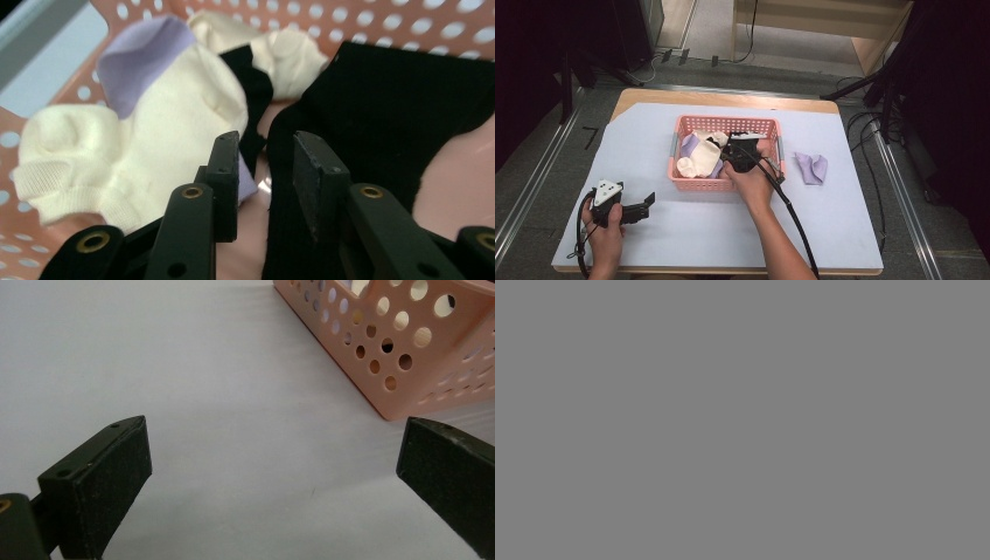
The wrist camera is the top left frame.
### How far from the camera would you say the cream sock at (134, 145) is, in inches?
6.0 in.

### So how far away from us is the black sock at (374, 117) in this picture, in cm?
14.3 cm.

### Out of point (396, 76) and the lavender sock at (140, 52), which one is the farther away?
The lavender sock at (140, 52).

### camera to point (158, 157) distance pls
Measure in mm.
144 mm.

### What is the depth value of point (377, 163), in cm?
13.6 cm.

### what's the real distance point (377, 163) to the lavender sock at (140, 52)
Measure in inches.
6.4 in.

